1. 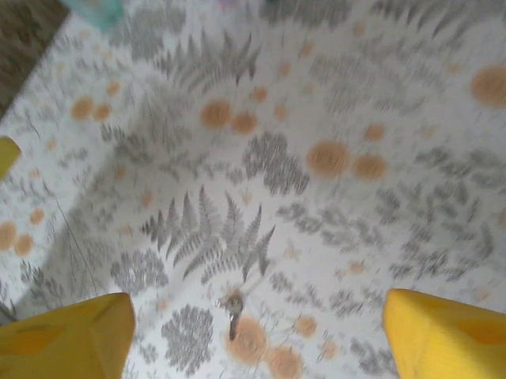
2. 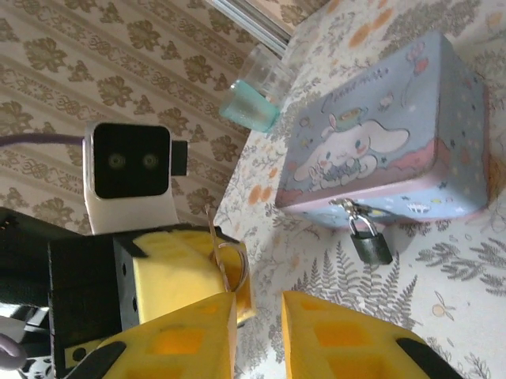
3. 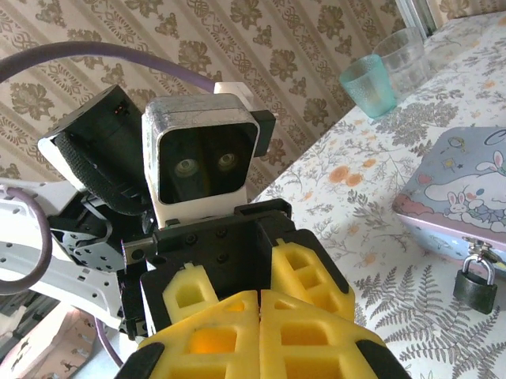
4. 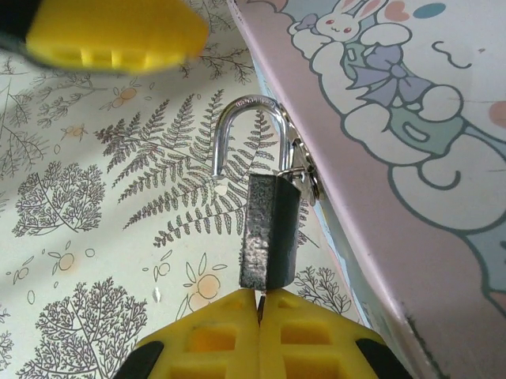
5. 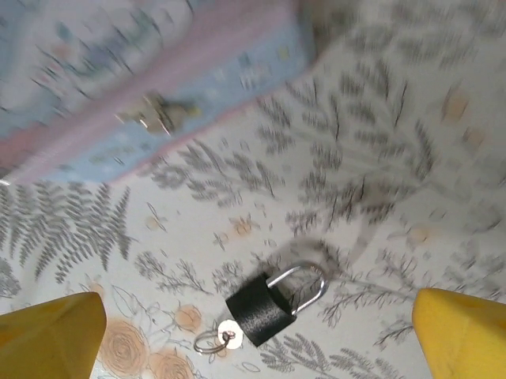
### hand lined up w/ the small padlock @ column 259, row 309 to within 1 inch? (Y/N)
N

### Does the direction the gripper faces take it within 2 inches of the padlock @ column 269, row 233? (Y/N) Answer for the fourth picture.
Y

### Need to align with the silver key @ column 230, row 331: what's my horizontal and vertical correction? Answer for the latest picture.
Move the gripper 0.6 inches to the left and 3.4 inches down.

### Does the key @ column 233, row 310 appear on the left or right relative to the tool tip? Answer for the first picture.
Pretty sure it's left.

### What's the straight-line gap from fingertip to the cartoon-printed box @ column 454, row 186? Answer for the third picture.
11.2 inches in a straight line.

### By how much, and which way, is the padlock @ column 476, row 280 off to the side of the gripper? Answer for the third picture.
7.8 inches to the right, more or less.

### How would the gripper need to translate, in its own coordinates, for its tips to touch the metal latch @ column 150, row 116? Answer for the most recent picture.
I'd say 2.0 inches to the left, 1.6 inches up and 3.2 inches forward.

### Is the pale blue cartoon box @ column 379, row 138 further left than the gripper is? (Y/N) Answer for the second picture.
N

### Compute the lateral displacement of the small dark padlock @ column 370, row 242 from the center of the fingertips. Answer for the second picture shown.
Around 3.9 inches to the right.

